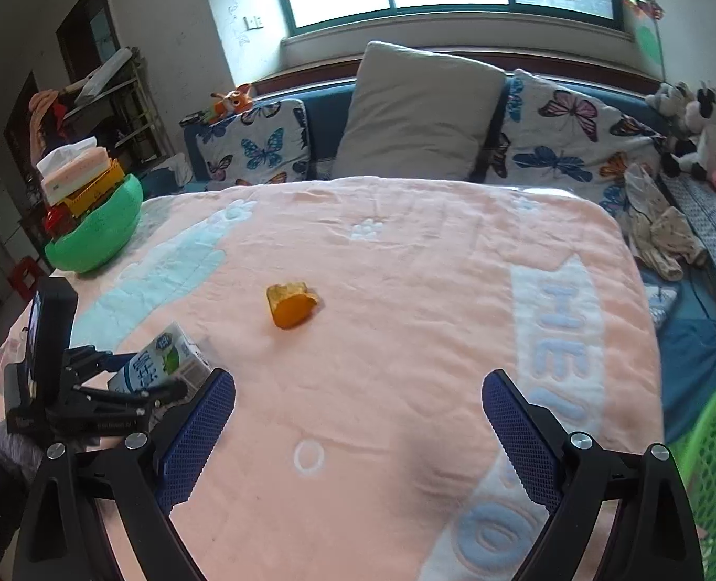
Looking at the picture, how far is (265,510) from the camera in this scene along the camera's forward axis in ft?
0.615

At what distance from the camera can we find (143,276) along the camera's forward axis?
44.9cm

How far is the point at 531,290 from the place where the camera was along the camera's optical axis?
0.926 feet

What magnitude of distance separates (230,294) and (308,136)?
1009mm

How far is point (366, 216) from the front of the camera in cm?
42.2

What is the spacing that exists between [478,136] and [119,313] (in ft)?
3.482

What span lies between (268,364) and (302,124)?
1.121m

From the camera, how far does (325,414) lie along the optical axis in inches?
9.40

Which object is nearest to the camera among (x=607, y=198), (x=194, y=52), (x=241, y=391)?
(x=241, y=391)

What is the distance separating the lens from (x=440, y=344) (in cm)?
26.3

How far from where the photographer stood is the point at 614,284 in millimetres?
258

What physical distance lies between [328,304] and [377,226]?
134 millimetres

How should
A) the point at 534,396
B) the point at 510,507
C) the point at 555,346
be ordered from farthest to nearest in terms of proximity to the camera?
the point at 555,346 > the point at 534,396 > the point at 510,507

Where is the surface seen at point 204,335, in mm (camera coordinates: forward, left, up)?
(326, 169, -50)

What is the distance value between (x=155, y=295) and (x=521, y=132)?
1.043m

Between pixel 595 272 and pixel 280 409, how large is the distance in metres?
0.337

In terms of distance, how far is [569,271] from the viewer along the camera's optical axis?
0.287 metres

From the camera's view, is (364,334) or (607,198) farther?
(607,198)

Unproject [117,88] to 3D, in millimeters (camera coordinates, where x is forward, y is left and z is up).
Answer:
(1178, 1372, 1138)

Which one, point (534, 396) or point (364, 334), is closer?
point (534, 396)

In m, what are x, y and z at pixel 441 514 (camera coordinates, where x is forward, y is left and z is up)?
(0.169, -0.054, -0.147)

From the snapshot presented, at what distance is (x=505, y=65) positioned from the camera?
1.008 metres

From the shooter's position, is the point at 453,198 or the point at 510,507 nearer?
the point at 510,507
